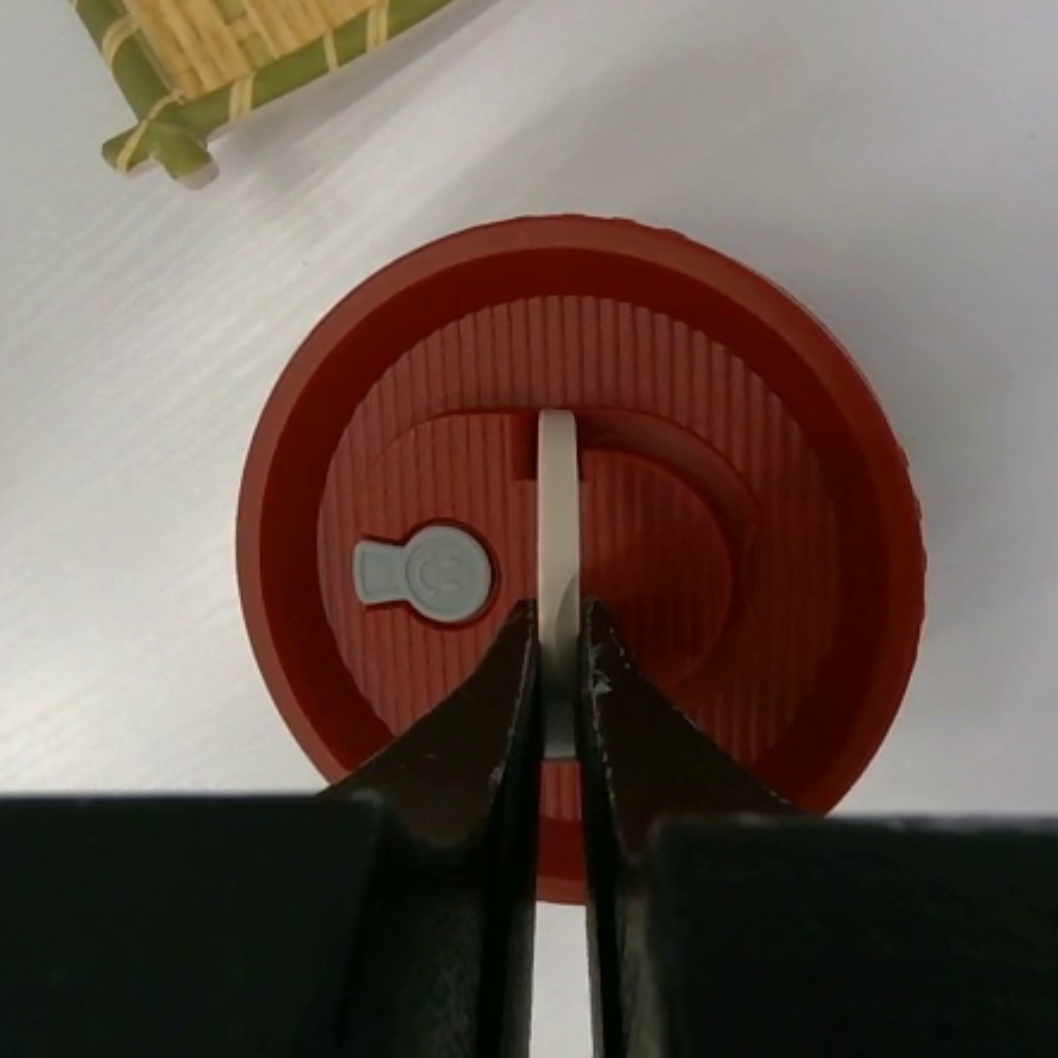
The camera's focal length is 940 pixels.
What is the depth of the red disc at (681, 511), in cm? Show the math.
Actual span: about 10.9 cm
Edges: (243, 484), (919, 527)
Span in pixels = sqrt((919 - 243)^2 + (527 - 484)^2) = 677 px
Distance = focal length * actual span / span in pixels = 940 * 10.9 / 677 = 15.1 cm
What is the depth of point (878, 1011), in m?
0.030
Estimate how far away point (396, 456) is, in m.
0.155
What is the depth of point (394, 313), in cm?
14.9
